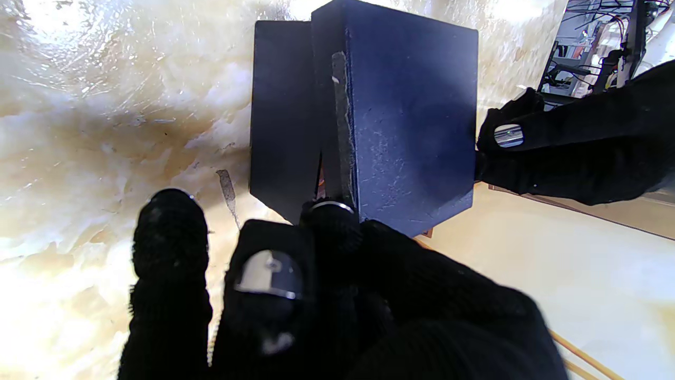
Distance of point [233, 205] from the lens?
~0.238 m
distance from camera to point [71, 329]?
~0.187 m
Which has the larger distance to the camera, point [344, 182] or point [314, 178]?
point [314, 178]
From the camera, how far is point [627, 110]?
~0.151 m
